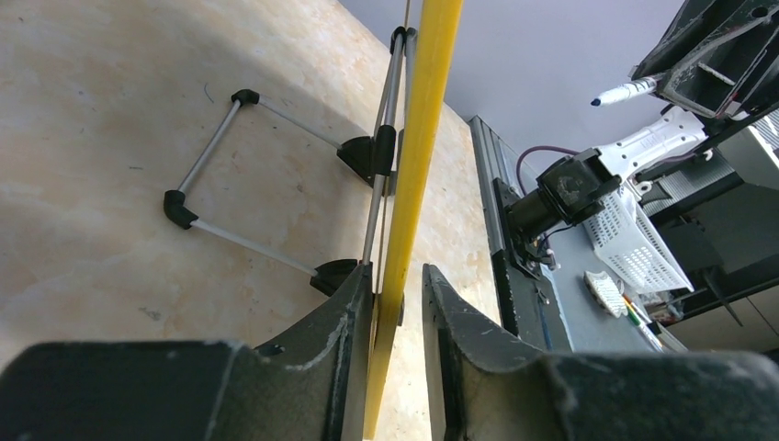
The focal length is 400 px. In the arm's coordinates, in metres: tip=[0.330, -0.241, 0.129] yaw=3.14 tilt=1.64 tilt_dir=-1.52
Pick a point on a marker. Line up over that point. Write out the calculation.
Marker: pixel (642, 86)
Going straight down, the gripper lands at: (262, 378)
Gap right in the picture ≈ 0.109 m
Gap up in the picture ≈ 0.129 m
Picture right, in the arm's axes = (cos(yaw), sin(yaw)) = (cos(3.14), sin(3.14)) = (-1.000, 0.002)
Picture up, in the arm's axes = (-sin(yaw), cos(yaw)) = (-0.002, -1.000)
Move = gap right * picture right + gap up * picture up = 0.109 * (-1.000, 0.002) + 0.129 * (-0.002, -1.000) = (-0.109, -0.129) m
New position = tip + move = (0.330, -0.241) + (-0.109, -0.129) = (0.221, -0.370) m
Distance to move = sqrt((-0.109)^2 + (-0.129)^2) = 0.169 m
Lined up before the move (within 0.02 m)? 0.169 >= 0.02, so no
